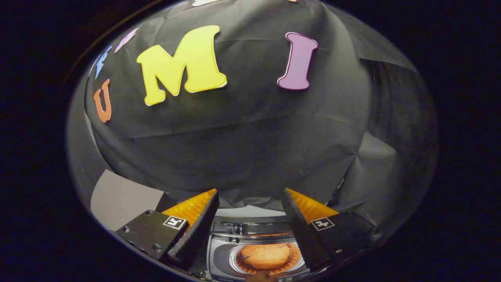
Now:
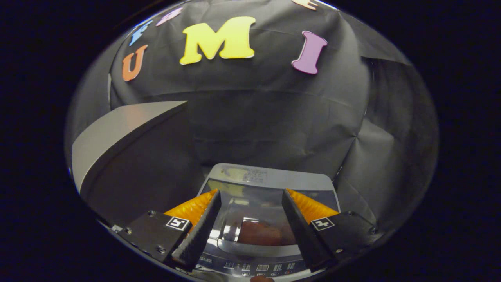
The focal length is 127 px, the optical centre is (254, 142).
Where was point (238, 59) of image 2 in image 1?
[209, 90]
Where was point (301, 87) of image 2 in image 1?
[293, 106]
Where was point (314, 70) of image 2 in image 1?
[305, 84]
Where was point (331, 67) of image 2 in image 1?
[325, 75]
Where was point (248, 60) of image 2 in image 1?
[222, 89]
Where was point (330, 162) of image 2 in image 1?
[329, 179]
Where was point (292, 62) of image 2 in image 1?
[278, 80]
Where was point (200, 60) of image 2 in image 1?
[165, 98]
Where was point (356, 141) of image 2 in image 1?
[356, 158]
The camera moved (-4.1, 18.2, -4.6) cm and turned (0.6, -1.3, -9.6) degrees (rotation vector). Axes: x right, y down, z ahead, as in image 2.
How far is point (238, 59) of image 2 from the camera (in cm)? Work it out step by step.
Match in image 1: (209, 90)
Lens distortion: too large to triangulate
Estimated depth: about 42.9 cm
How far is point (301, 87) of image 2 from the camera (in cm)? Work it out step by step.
Match in image 1: (293, 106)
Lens distortion: too large to triangulate
Estimated depth: about 51.4 cm
